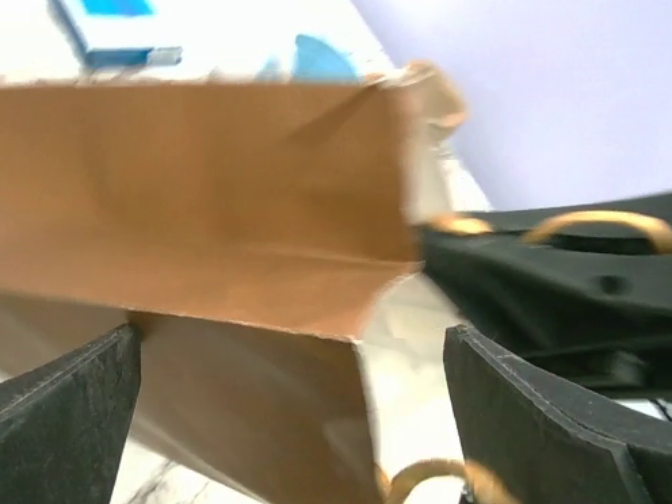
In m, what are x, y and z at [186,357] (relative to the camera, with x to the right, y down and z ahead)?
(-0.042, 0.030, 0.147)

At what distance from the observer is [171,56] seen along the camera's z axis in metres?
0.609

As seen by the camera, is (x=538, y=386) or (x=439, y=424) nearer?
(x=538, y=386)

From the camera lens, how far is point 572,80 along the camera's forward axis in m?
0.727

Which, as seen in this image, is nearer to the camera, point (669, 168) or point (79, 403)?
point (79, 403)

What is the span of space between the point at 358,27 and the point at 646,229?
30.72 inches

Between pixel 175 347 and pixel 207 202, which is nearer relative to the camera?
pixel 175 347

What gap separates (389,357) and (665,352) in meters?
0.416

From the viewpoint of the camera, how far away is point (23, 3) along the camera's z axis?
0.563 m

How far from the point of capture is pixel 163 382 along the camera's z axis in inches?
6.29

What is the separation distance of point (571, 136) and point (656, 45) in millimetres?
143

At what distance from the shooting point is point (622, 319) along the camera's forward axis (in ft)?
0.611

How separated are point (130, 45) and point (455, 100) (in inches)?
16.88

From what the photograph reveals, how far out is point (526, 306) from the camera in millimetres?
206

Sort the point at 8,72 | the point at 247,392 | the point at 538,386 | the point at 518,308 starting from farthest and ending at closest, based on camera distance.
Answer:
the point at 8,72
the point at 518,308
the point at 247,392
the point at 538,386

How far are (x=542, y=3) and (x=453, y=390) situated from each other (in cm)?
72.8

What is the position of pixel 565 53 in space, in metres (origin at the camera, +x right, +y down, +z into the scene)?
(0.305, -0.263, 0.722)

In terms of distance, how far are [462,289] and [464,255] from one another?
2.1 cm

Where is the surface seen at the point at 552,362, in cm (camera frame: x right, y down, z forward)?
(8.5, 4.4, 21.1)

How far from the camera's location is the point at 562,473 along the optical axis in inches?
3.14

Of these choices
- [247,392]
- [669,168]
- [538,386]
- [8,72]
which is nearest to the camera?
[538,386]

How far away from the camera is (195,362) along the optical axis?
147mm

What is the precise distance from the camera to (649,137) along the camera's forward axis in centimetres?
68.4
